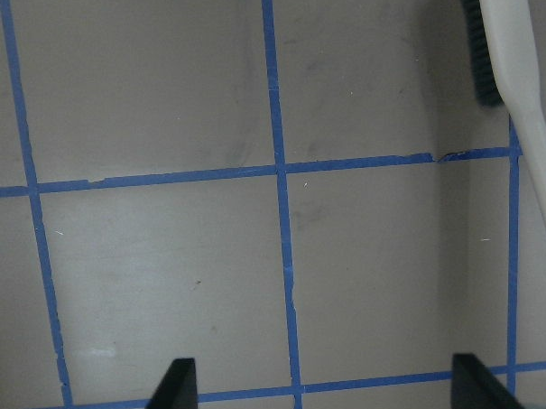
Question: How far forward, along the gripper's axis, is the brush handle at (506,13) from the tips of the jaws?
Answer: 20.9 cm.

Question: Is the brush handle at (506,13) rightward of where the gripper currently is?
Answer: Yes.

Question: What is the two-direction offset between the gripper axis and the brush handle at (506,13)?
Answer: Right by 16.9 cm, up by 20.8 cm.

